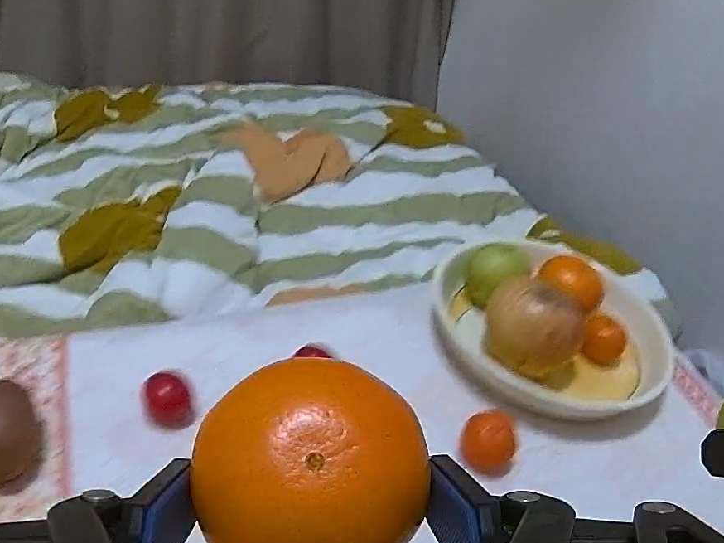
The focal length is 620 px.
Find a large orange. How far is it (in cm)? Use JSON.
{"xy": [312, 462], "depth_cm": 12.3}
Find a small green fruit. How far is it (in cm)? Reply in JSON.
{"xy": [491, 264], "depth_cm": 45.9}
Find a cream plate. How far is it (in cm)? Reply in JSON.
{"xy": [547, 402], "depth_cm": 37.6}
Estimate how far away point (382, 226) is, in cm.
93.4
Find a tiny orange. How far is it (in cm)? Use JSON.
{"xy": [574, 271], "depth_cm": 46.7}
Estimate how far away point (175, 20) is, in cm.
131.5
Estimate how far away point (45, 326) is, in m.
0.677
